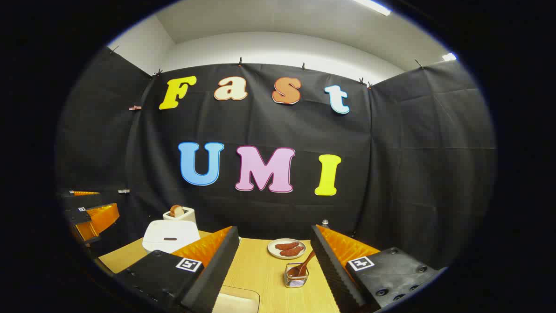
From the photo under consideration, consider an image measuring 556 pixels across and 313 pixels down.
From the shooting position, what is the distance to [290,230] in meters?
0.864

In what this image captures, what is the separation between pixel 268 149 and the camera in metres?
0.897

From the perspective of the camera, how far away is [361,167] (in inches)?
38.04

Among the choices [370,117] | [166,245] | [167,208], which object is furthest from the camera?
[370,117]

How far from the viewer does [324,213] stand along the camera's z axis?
2.945ft

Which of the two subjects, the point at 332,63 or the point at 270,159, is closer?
the point at 270,159

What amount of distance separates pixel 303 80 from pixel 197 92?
785 millimetres

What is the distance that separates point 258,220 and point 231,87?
1.008 meters

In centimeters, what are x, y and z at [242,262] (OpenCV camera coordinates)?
(-15.6, 52.9, 49.3)

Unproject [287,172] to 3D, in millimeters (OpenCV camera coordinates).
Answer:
(55, 110, 897)

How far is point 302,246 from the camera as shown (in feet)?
2.106

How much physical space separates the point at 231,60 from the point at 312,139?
106.2 cm

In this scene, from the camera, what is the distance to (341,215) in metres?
0.910

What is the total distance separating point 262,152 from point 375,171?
82.0cm

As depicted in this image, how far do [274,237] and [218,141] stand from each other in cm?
78.1

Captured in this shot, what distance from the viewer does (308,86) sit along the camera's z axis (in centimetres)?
99.6

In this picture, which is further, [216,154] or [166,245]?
[216,154]

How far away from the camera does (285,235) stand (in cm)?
85.7

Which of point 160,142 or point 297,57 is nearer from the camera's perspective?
point 160,142

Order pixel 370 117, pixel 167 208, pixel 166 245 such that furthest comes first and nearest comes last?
pixel 370 117, pixel 167 208, pixel 166 245

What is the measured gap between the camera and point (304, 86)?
39.02 inches

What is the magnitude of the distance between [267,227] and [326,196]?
0.440m

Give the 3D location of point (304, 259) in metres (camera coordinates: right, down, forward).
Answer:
(0.127, 0.544, 0.535)
